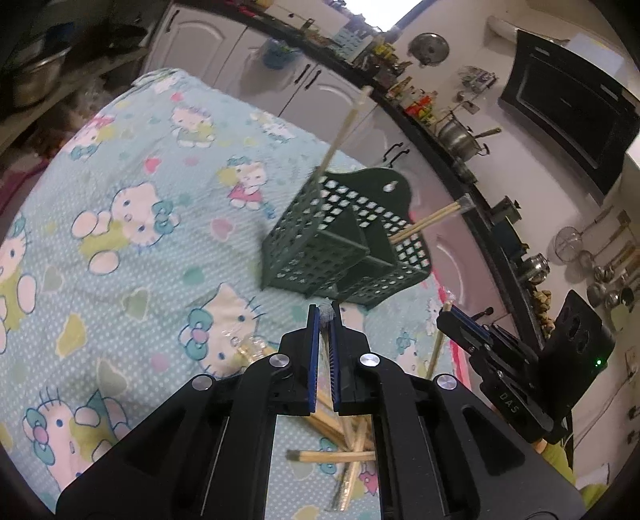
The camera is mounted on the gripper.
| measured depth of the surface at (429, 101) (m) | 1.277 |
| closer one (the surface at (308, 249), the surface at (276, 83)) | surface at (308, 249) |
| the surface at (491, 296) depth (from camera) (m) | 0.540 |
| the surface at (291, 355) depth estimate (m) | 0.085 |
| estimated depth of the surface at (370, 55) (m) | 1.270 |
